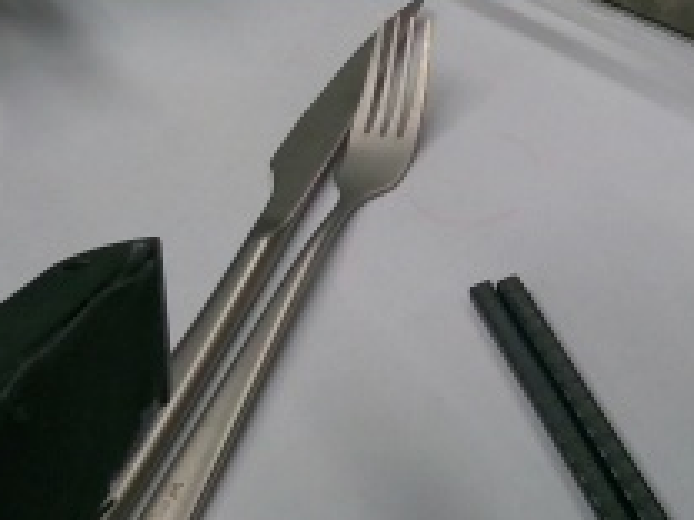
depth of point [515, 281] About 18.1 cm
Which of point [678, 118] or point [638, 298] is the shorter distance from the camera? Point [638, 298]
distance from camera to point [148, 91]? About 29.1 cm
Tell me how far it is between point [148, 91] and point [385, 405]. About 17.8 cm
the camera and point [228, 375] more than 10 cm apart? Yes
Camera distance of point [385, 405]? About 17.2 cm
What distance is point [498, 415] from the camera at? About 16.2 cm
